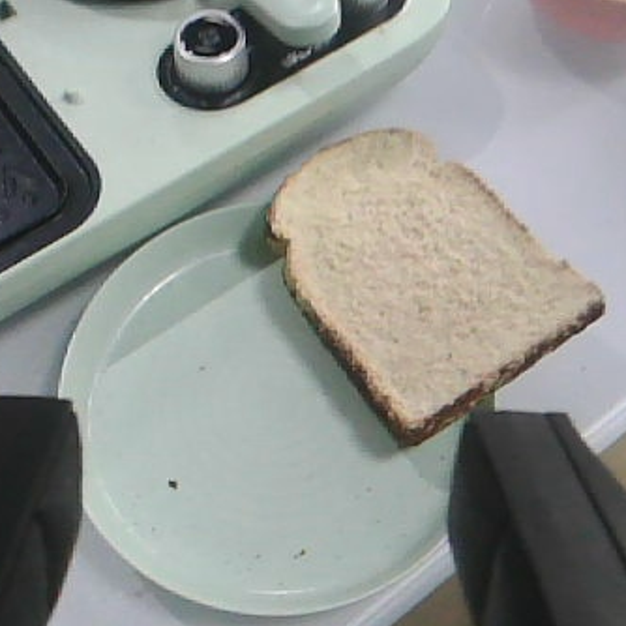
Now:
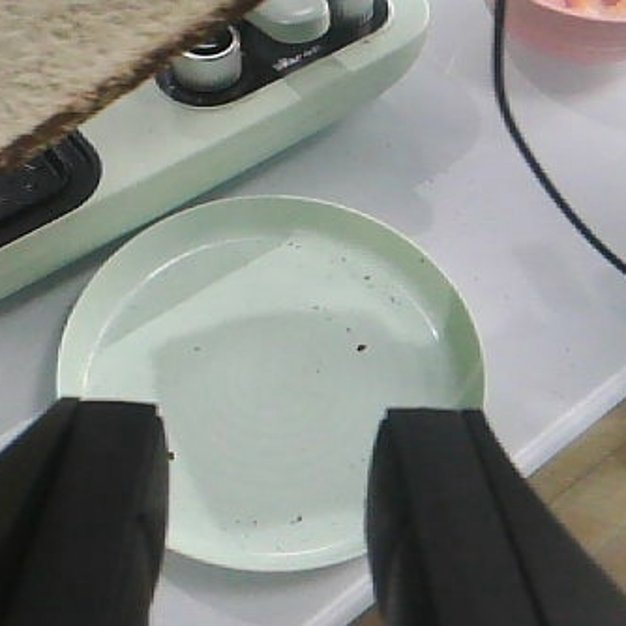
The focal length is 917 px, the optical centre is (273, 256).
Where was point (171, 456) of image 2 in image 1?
[177, 482]
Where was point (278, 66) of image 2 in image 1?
[287, 62]
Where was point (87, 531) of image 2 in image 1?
on the gripper
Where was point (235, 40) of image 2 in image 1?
[240, 38]
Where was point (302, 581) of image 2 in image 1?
[309, 615]
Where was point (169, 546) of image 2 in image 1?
[174, 582]
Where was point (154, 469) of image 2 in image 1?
on the gripper
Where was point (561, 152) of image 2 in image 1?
[590, 143]
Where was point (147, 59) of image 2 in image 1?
moved
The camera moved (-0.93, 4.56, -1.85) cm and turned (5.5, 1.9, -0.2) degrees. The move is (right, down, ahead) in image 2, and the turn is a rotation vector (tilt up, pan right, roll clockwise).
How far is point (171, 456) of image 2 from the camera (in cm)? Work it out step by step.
In image 1: (177, 482)
Lens distortion: small
Corrected for the turn = (177, 482) rotated by (-5.5, -1.9, 0.2) degrees = (142, 579)
Shift in y = 579 - 456 = 123 px
Pixels from centre = 579 - 256 = 323 px
Depth = (focal length × move down - pixels from centre × move ahead) / shift = (917 × 4.56 - 323 × (-1.85)) / 123 = (4181.52 - (-597.55)) / 123 = 4779.07 / 123 = 38.9 cm
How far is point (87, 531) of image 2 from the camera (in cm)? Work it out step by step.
In image 1: it moves with the camera, so can't triangulate
Depth ≈ 8.8 cm
